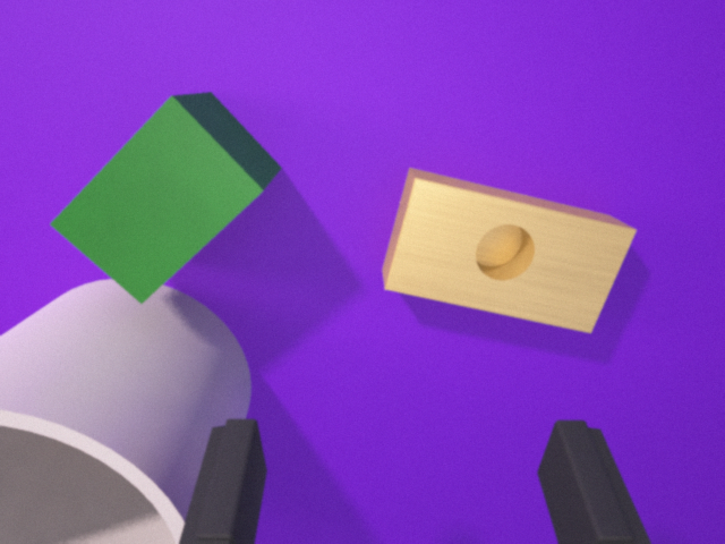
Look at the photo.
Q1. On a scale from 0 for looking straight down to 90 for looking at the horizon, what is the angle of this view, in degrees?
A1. 21

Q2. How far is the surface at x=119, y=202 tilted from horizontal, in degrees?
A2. 0

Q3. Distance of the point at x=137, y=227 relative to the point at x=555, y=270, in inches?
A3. 5.7

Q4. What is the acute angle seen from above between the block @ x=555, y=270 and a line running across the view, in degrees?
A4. 13

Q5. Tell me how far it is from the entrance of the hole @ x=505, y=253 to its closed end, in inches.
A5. 0.6

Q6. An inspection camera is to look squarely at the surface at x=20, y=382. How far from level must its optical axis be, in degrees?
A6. 2

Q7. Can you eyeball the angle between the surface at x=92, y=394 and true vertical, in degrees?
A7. 2

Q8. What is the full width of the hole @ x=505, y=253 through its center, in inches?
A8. 0.9

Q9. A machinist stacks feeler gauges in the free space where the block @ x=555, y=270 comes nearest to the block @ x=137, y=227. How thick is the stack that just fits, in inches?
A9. 1.9

